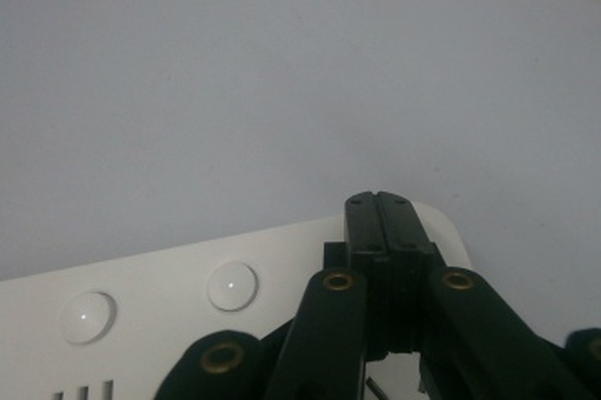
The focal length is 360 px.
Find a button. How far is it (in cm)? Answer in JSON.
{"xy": [232, 279], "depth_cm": 10.7}
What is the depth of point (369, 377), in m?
0.085
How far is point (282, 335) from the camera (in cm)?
6.7
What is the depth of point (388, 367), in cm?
8.6
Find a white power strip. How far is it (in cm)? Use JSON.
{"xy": [92, 325], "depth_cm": 10.1}
